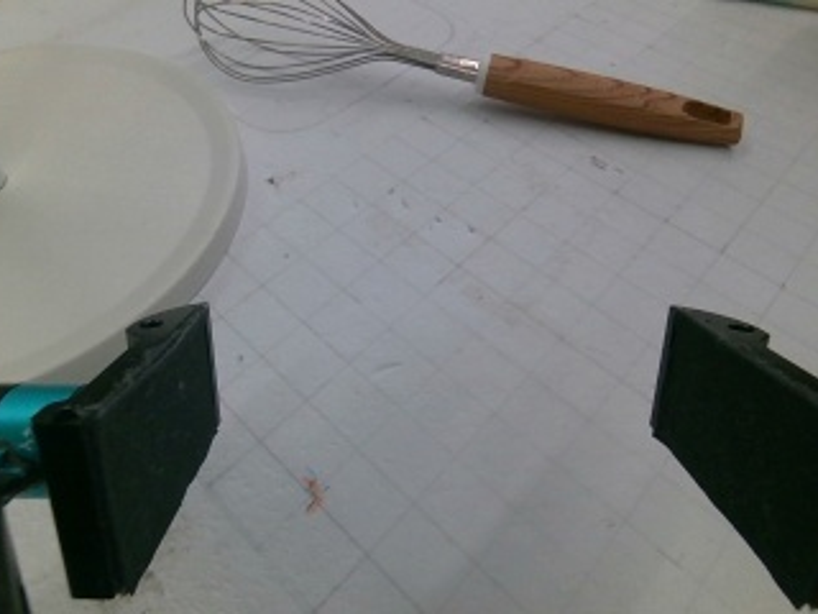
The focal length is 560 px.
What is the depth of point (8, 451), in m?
0.072
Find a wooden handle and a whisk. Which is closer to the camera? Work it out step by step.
Wooden handle: pixel (604, 101), depth ≈ 25.0 cm
Whisk: pixel (274, 42), depth ≈ 30.7 cm
Comparison: 25.0 < 30.7
Answer: wooden handle
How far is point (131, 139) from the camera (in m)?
0.241
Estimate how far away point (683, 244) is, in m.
0.221
